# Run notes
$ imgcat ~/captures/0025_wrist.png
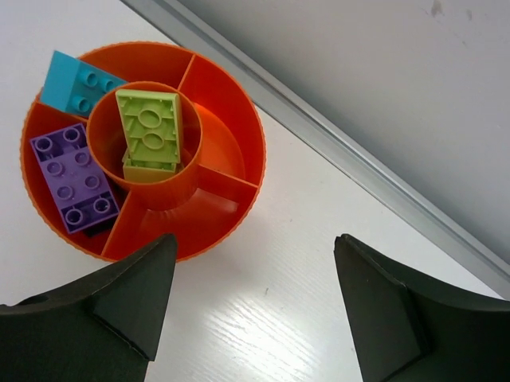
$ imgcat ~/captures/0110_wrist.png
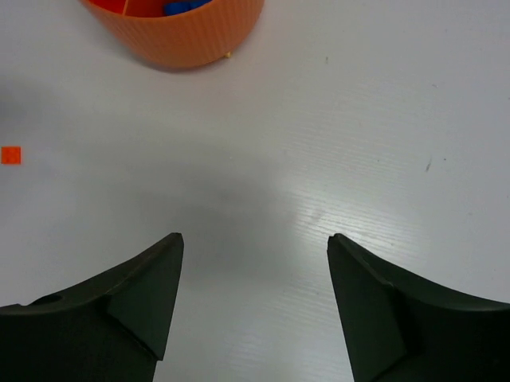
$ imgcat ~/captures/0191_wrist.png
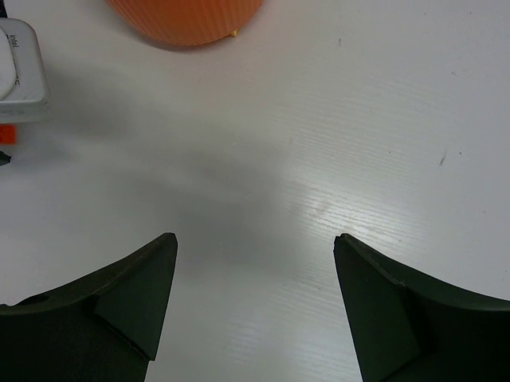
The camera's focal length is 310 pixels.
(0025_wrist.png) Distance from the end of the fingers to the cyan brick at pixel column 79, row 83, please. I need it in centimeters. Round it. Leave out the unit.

13

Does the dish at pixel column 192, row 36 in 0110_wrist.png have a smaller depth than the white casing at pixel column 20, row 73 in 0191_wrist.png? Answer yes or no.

no

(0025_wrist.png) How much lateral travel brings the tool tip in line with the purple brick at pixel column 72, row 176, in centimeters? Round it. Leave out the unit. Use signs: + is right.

-11

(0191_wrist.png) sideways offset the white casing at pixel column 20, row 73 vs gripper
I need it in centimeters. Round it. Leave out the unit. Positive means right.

-10

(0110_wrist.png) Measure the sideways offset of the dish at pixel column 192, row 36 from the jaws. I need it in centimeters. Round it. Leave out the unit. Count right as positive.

-4

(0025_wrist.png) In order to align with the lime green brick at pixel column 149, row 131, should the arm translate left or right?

left

